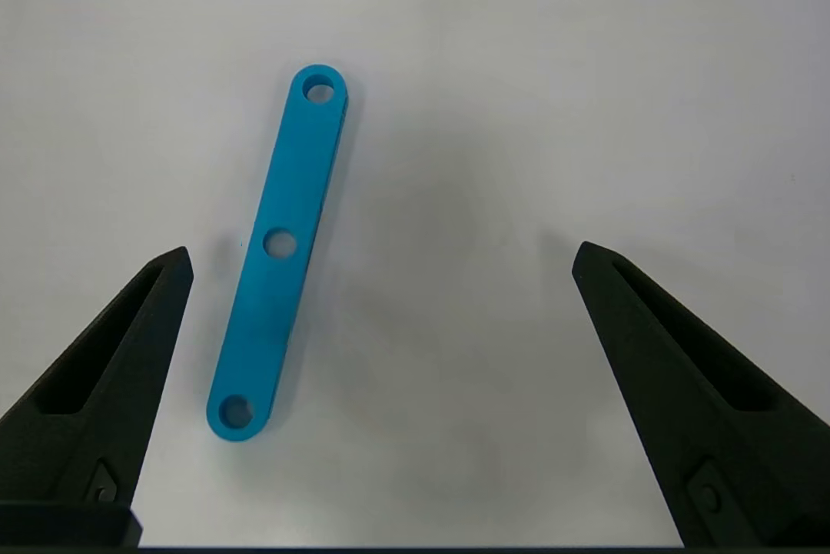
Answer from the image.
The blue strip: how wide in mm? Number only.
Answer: 19
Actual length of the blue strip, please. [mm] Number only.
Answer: 118
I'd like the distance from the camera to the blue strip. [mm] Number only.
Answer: 151
